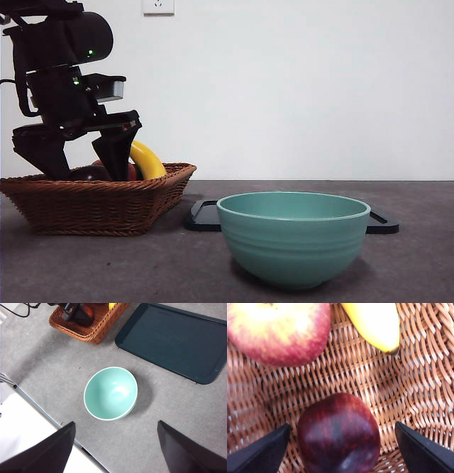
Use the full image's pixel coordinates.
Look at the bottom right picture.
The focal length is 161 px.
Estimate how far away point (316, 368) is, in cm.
15.8
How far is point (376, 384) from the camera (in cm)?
16.5
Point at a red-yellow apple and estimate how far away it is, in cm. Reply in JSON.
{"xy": [277, 333], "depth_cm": 9.3}
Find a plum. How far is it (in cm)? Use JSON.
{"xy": [338, 433], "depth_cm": 9.7}
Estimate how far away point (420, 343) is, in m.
0.135
